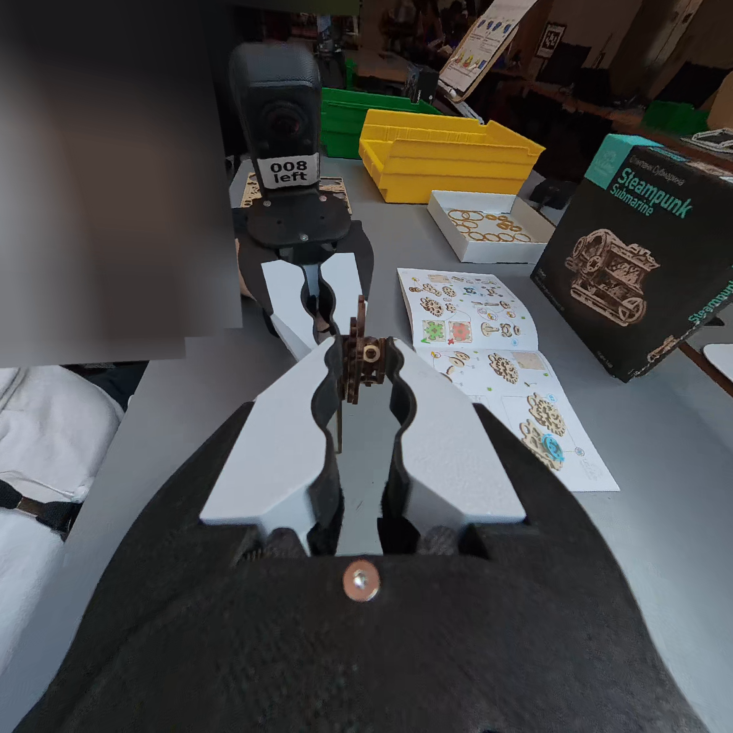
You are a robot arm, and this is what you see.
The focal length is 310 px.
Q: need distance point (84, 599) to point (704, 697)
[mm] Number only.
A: 342
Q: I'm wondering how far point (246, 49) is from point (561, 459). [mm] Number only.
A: 333
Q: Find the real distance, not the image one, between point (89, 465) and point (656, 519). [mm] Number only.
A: 451
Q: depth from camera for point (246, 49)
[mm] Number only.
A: 145
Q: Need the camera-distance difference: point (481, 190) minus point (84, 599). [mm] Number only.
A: 412
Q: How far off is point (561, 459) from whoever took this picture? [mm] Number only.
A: 255
